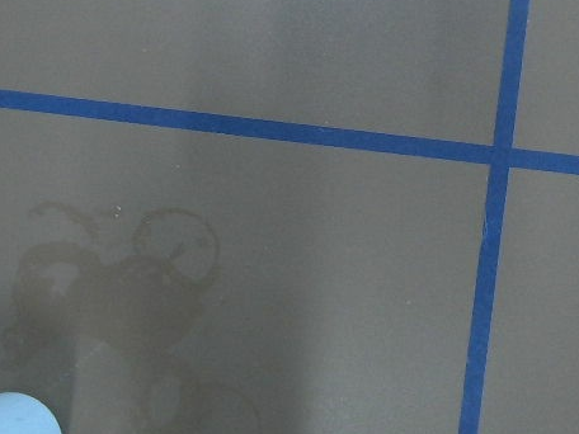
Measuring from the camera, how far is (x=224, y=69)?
1.024ft

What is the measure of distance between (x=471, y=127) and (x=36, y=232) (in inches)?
9.54

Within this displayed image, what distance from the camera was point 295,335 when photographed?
0.318m

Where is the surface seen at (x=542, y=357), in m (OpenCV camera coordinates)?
(0.133, 0.073, 0.313)

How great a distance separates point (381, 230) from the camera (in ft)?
1.027

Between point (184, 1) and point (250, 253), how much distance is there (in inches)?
5.55

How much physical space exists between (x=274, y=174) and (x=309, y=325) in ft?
0.272

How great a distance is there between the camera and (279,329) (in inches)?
12.53

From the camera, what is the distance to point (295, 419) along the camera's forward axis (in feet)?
1.051

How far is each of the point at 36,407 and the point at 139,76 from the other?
0.184 metres

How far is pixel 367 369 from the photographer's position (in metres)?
0.317

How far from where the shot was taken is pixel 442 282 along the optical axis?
31.3cm

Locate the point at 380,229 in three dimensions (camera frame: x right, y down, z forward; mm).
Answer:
(48, 6, 313)

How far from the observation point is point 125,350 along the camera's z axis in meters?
0.323

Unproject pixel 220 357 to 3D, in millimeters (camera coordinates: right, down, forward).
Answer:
(-37, 75, 320)

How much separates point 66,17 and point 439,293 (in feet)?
0.826

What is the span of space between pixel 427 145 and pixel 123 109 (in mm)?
165

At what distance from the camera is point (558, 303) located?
311 millimetres
